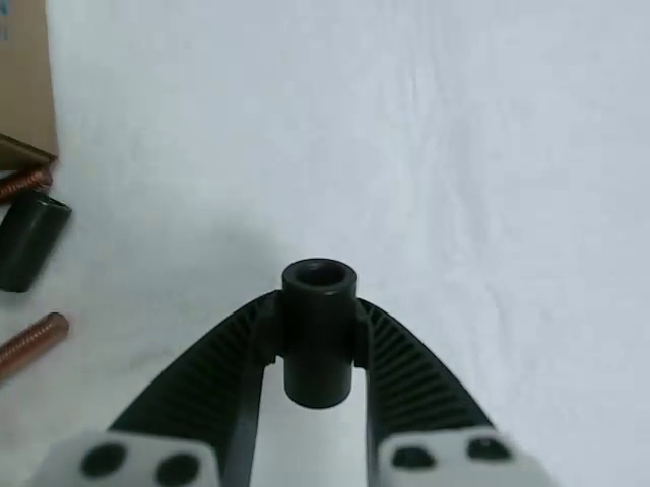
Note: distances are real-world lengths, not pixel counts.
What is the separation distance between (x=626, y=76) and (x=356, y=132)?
10.5 cm

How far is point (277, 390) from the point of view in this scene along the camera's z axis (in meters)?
0.169

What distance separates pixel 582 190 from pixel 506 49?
62 millimetres

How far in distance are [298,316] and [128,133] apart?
0.364ft

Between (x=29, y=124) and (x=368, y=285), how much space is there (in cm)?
13.1

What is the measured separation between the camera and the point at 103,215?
0.177 meters

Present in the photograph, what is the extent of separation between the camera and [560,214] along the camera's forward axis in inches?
6.75

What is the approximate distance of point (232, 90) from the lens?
0.180 m

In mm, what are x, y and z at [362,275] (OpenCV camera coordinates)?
(11, 12, 171)

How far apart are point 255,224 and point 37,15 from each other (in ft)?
0.373

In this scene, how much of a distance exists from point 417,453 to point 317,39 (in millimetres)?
158

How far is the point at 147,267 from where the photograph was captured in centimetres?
17.4

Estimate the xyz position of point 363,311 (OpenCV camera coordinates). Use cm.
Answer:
(0.8, 1.9, 12.8)

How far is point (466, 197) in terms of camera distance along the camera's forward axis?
0.173 m

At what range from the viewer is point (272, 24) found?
183 mm

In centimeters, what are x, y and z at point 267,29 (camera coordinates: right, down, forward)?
(-2.6, -8.5, 18.3)

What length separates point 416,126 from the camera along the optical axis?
0.176 meters

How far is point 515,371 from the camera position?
167mm
